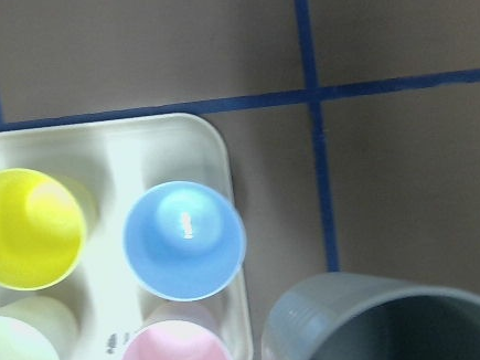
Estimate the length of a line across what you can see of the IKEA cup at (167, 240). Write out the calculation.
True size ≈ 7.9 cm
Opposite edges: (124, 240), (245, 240)
Size in pixels = 245 - 124 = 121 px
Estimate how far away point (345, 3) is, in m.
0.39
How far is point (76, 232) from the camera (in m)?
0.38
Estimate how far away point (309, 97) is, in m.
0.40
